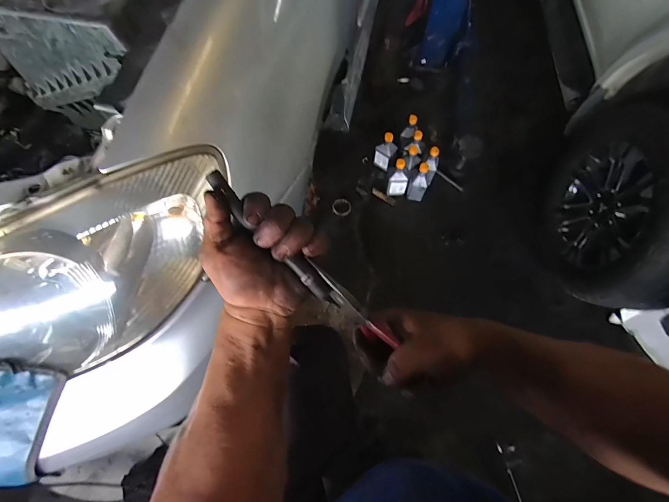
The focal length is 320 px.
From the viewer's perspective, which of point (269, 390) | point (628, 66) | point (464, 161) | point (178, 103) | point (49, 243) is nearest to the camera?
point (269, 390)

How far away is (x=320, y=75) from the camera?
626mm

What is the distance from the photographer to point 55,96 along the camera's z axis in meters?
0.582

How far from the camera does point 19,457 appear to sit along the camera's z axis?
434 millimetres

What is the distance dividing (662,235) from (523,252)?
1.939 feet

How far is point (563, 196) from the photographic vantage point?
154.8cm

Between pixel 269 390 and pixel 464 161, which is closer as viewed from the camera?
pixel 269 390

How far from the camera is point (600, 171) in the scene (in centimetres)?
134.2

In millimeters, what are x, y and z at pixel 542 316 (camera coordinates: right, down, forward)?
(996, 313, 1549)

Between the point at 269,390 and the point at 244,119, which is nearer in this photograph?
the point at 269,390

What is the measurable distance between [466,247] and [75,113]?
1.696m

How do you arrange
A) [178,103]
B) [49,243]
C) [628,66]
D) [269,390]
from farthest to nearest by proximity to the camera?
[628,66] → [178,103] → [49,243] → [269,390]

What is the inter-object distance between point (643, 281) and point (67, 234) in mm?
1504

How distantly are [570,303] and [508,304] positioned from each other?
0.901 ft

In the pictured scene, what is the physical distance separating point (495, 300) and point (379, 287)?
66.0 cm

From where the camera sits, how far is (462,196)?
1.748 m

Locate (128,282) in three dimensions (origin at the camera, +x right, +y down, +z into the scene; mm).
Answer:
(-284, 43, 445)

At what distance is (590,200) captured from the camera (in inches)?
53.78

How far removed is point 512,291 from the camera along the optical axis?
1636 millimetres

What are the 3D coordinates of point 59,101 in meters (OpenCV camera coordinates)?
(-0.501, -0.272, 0.588)

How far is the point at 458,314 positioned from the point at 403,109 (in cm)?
123.8

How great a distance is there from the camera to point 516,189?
165.0 centimetres

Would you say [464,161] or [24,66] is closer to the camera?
[24,66]
